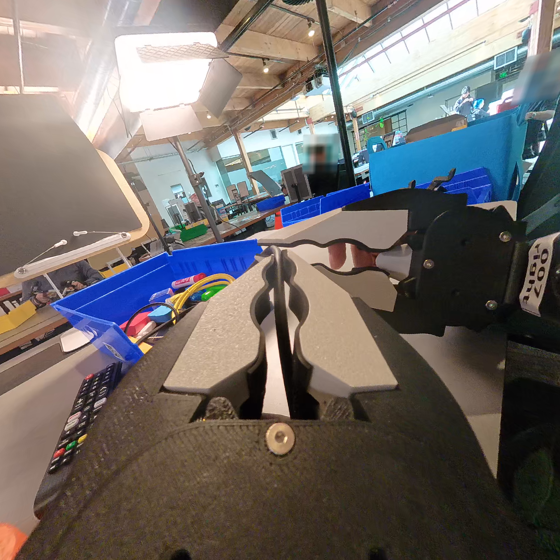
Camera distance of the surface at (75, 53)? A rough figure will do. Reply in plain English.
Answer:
About 3.08 m from the camera.
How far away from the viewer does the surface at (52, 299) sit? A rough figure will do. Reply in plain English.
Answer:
Close to 1.81 m.
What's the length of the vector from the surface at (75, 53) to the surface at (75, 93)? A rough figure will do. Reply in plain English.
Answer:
Around 0.54 m, point to point.
